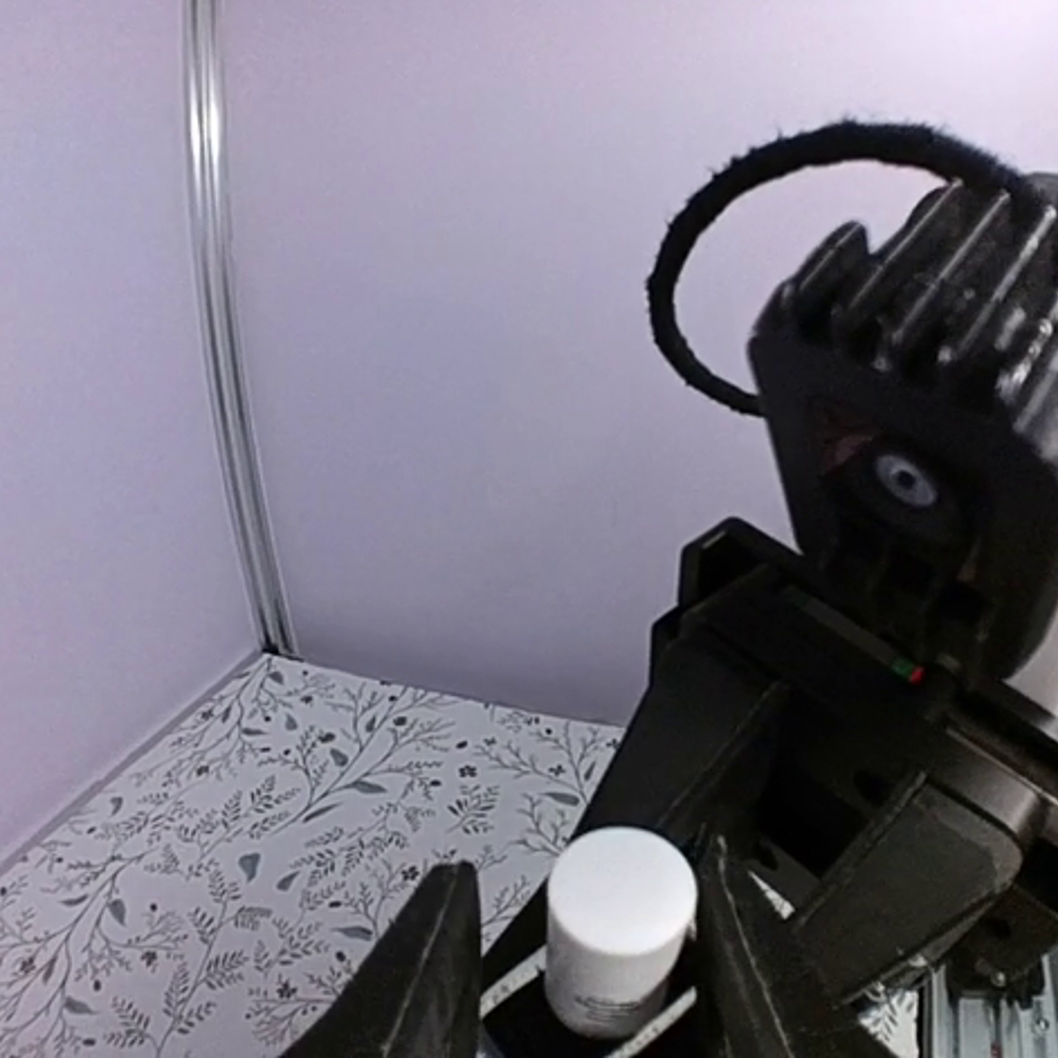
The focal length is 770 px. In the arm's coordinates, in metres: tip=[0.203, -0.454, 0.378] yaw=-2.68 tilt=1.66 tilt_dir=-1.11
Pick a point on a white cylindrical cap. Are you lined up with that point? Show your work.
White cylindrical cap: at (621, 883)
Going straight down, the gripper lands: below the picture
Offset right in the picture ≈ 0.004 m
Offset up in the picture ≈ -0.014 m, ignoring height (the point only appears above the landing spot because of the viewpoint)
Picture right, in the arm's axes = (cos(yaw), sin(yaw)) = (cos(-2.68), sin(-2.68)) = (-0.895, -0.445)
Picture up, in the arm's axes = (-sin(yaw), cos(yaw)) = (0.445, -0.895)
Move = offset right * picture right + offset up * picture up = 0.004 * (-0.895, -0.445) + (-0.014) * (0.445, -0.895) = (-0.010, 0.011) m
Goal = tip + move = (0.203, -0.454) + (-0.010, 0.011) = (0.193, -0.443) m
Length of the move = sqrt((-0.010)^2 + 0.011^2) = 0.015 m
Lined up (within 0.02 m)? 0.015 < 0.02, so yes
